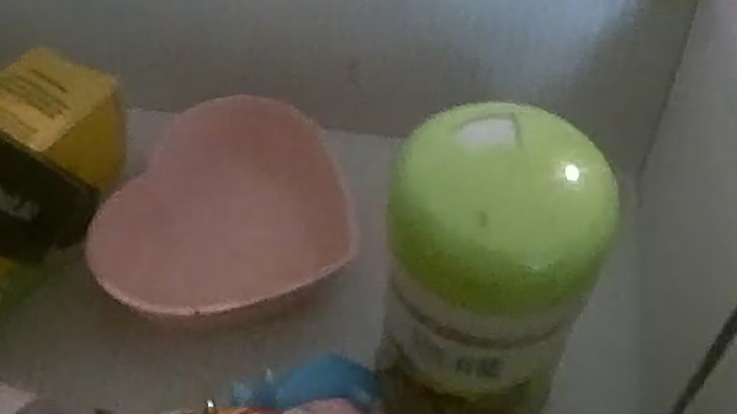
Would the robot find the green lid near 504,203 narrow enough for its fingers, which open to 0.059 meters? (Y/N)
=> Y.
Give the horizontal direction the yellow carton near 59,109 has to move in to be centred in the image.
=> Right.
Horizontally in the image, is the yellow carton near 59,109 on the left or the right of the green lid near 504,203?
=> Left.
Is the green lid near 504,203 down or up from the yellow carton near 59,109 as it appears in the image?
=> Down.
